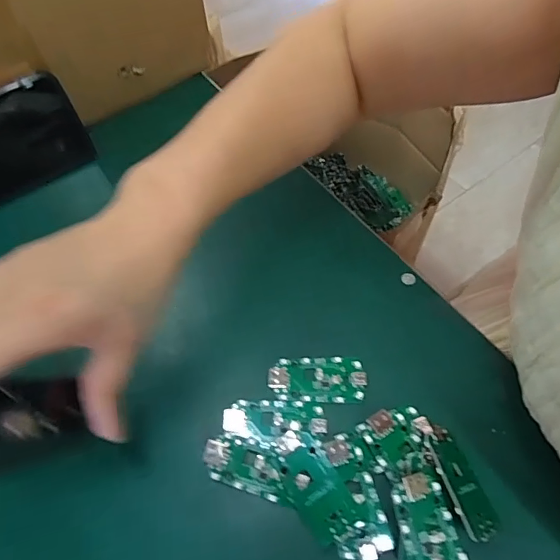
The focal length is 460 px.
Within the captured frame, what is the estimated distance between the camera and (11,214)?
411mm

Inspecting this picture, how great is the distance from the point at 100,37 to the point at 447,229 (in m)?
1.116

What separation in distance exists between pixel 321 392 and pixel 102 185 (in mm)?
294

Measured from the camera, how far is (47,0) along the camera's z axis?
0.352 meters

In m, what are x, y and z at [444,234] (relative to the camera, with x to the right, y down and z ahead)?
(0.466, -0.128, 1.306)

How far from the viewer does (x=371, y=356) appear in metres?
0.326

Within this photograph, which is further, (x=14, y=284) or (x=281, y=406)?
(x=281, y=406)

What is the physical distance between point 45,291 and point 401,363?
0.230 m

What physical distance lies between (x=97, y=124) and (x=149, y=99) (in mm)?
58

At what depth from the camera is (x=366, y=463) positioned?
28.3 cm

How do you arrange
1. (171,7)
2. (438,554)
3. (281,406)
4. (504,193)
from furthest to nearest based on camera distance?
(504,193) → (171,7) → (281,406) → (438,554)

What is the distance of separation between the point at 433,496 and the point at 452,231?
1143 millimetres

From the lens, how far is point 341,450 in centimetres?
28.4

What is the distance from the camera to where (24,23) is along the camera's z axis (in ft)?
1.164

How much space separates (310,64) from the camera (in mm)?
282

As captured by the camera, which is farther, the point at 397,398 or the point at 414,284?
the point at 414,284

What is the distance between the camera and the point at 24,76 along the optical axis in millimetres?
375

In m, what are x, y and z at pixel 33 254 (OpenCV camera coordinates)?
(-0.126, -0.013, 0.236)

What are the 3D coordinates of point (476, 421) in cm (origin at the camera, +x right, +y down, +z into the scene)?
(12.7, 9.1, 29.7)

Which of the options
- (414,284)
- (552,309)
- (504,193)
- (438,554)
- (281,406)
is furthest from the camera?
(504,193)

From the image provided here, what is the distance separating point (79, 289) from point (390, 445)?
204mm

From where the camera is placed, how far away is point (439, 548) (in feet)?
0.844

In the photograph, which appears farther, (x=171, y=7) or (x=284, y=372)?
(x=171, y=7)
